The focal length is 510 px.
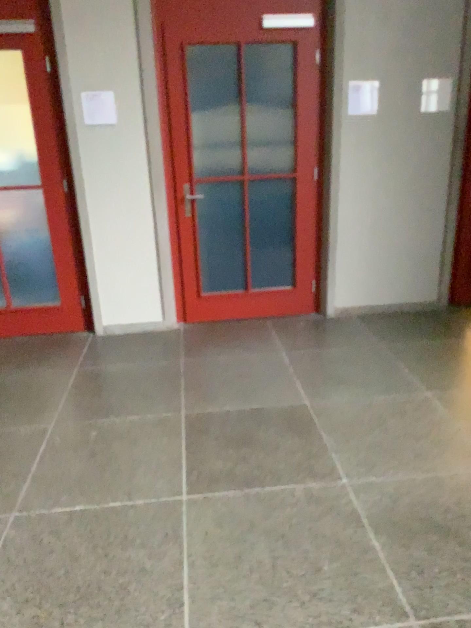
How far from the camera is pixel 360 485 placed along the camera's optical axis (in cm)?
216

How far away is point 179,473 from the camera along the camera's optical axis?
2295 millimetres

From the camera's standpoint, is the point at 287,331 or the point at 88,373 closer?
the point at 88,373

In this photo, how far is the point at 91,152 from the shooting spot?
3.54 metres

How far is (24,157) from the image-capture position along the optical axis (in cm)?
359

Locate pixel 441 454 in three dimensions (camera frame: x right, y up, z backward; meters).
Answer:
(0.95, -0.67, -2.35)

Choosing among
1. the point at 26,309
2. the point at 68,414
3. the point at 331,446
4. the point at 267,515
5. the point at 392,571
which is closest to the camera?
the point at 392,571

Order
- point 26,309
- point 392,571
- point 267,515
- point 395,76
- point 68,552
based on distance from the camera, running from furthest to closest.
point 26,309
point 395,76
point 267,515
point 68,552
point 392,571

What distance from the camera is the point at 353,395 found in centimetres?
290

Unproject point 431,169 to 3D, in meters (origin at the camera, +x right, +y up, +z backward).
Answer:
(1.48, 1.04, -3.85)

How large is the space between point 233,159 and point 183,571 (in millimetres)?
2814

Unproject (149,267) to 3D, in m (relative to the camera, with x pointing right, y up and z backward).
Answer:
(-0.64, 0.30, -3.84)

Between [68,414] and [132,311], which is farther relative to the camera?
[132,311]

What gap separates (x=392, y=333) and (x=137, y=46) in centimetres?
265

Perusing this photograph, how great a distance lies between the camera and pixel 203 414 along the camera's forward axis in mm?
2779

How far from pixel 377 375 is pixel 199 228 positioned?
171cm

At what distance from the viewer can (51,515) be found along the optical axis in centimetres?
205

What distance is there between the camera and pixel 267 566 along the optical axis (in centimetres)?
177

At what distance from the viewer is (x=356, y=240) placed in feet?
13.0

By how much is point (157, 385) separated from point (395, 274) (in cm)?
213

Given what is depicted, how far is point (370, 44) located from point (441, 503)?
9.82 ft

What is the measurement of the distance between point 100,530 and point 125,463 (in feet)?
1.41

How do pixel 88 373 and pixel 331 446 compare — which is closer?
pixel 331 446
